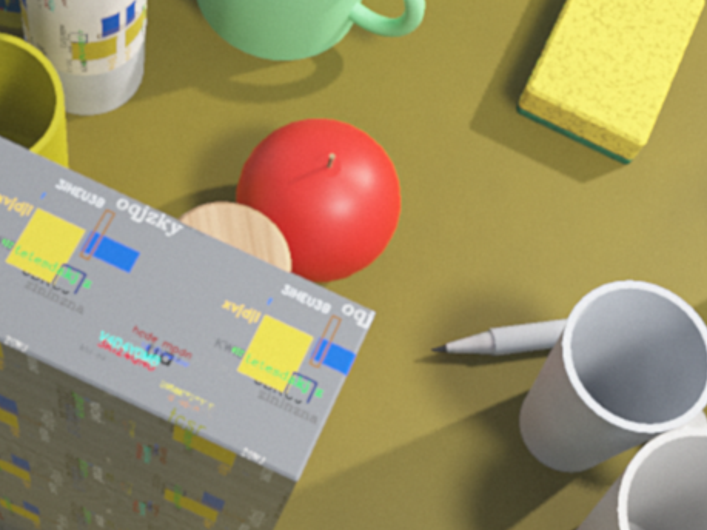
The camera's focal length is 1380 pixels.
1. Please tell me the depth of the box at (x=8, y=325) as seen from the camera. Roughly is fine.
362 mm
2. Please tell me the depth of the sponge at (x=610, y=57) as seen from the camera. Roughly is fine.
748 mm
3. Please tell me the depth of the spot at pixel (x=139, y=193) as seen from the camera. Roughly is fine.
702 mm
4. Please tell me the depth of the spot at pixel (x=128, y=299) as seen from the camera. Roughly is fine.
370 mm
5. Please tell me the depth of the spot at pixel (x=120, y=512) as seen from the camera. Roughly is fine.
478 mm
6. Please tell me the depth of the spot at pixel (x=676, y=308) as seen from the camera. Roughly is fine.
608 mm
